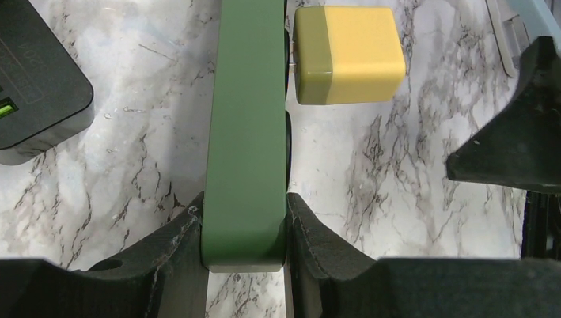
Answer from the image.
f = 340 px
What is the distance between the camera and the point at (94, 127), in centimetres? 17.3cm.
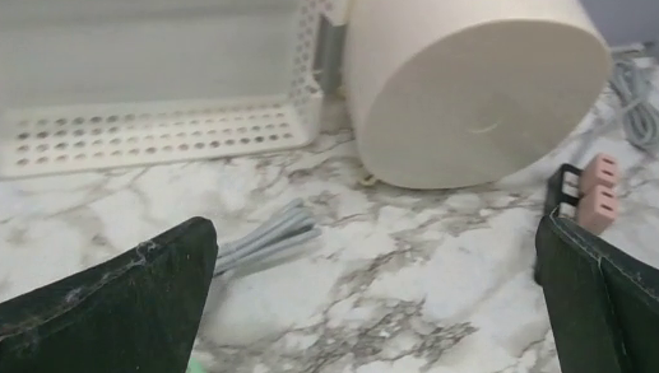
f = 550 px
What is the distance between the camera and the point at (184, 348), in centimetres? 13.6cm.
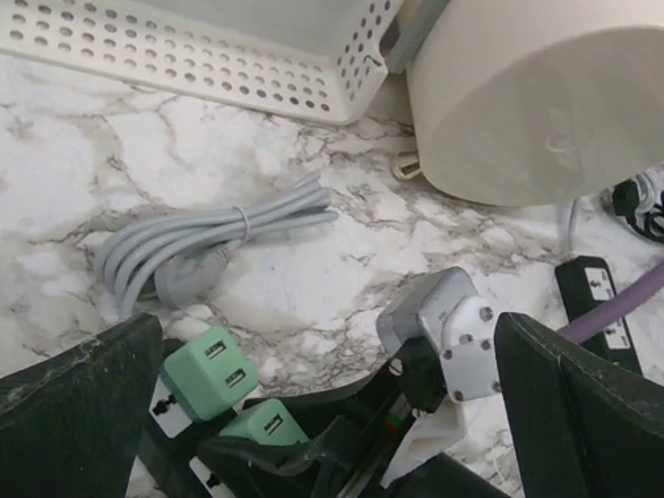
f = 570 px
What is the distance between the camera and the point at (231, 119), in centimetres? 46.4cm.
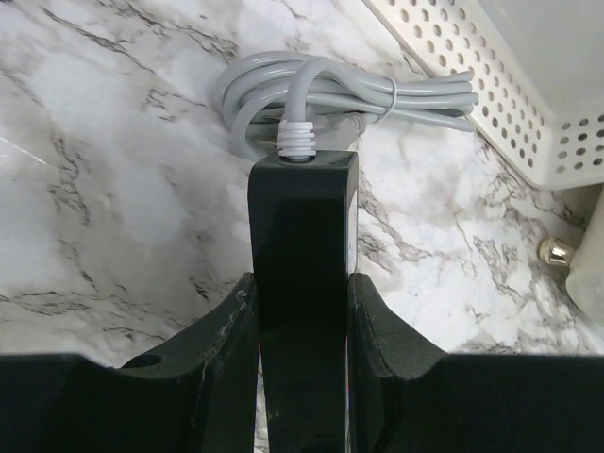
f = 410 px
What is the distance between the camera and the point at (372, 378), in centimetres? 6.6cm.
